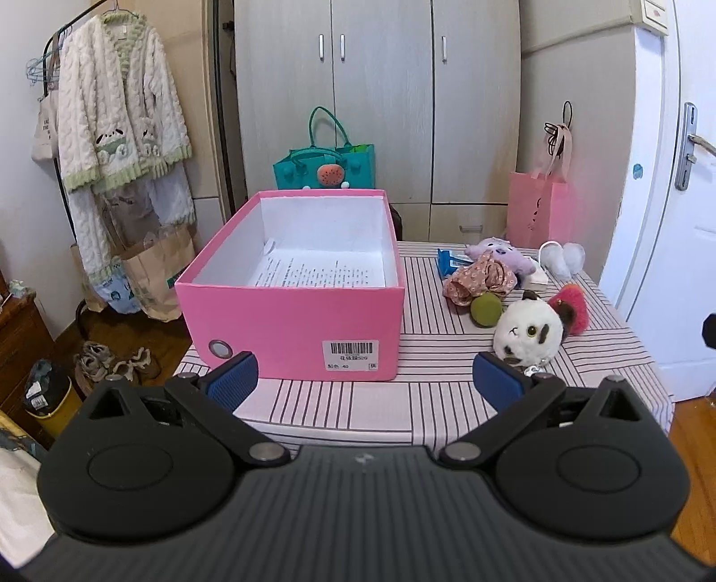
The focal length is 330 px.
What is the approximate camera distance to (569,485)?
43mm

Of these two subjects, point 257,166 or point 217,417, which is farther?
point 257,166

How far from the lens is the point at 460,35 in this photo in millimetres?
924

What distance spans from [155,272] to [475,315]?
1.172 m

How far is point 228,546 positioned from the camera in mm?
34

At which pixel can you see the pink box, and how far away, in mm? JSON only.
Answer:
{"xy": [296, 322], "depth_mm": 279}

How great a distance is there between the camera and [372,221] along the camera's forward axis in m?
0.528

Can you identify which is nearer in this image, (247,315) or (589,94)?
(247,315)

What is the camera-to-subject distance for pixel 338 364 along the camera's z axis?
0.999 feet

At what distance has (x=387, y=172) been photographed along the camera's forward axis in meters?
1.187

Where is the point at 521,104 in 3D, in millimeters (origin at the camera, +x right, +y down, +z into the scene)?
(628, -679, 1087)

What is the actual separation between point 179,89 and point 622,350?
1.564 metres

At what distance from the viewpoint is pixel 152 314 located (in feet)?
3.791

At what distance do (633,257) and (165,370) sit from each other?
5.347 ft

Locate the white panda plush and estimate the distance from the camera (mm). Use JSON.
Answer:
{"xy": [530, 331], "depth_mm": 296}

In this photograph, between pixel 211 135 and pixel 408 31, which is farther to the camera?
pixel 211 135

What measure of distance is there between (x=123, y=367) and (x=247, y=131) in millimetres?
1071

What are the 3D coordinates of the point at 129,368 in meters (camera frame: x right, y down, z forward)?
(-0.949, 0.375, 1.080)

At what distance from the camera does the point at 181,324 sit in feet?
4.637

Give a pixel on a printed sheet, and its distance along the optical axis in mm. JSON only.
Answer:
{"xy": [313, 272], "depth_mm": 500}
